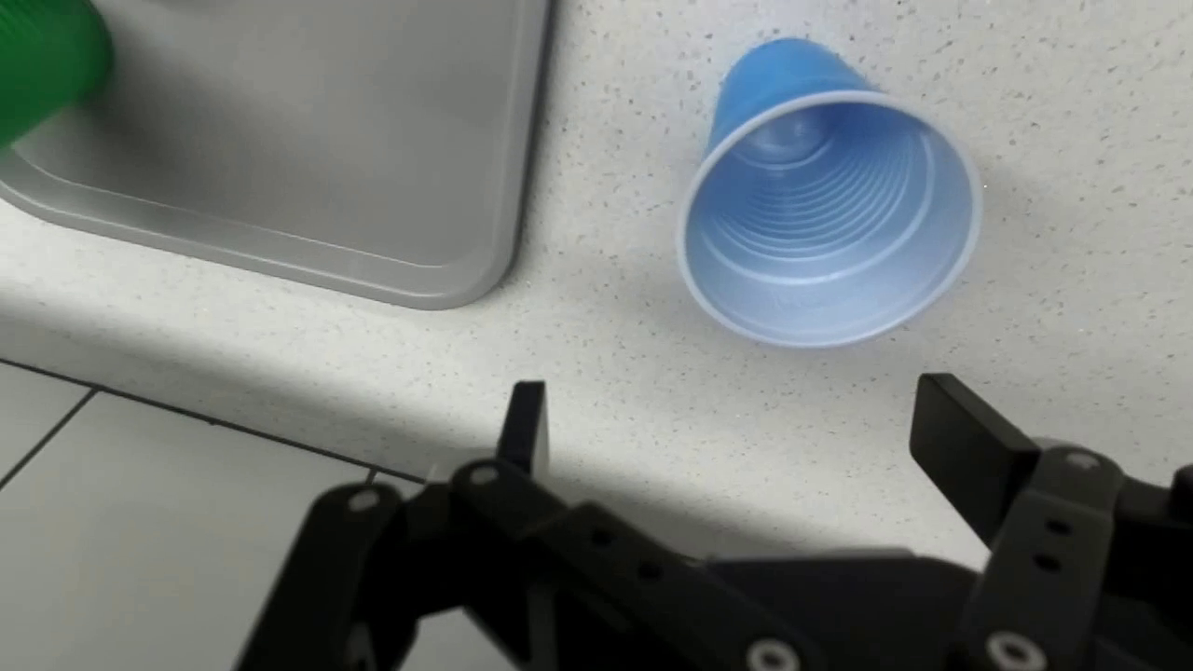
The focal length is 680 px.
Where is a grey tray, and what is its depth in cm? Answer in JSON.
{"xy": [295, 145], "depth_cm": 34.7}
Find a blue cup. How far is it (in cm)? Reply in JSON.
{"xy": [830, 217], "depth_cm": 28.0}
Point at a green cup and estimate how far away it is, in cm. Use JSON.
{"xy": [56, 45], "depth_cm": 29.1}
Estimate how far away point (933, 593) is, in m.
0.09
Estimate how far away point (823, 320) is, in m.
0.25
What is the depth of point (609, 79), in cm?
30.9
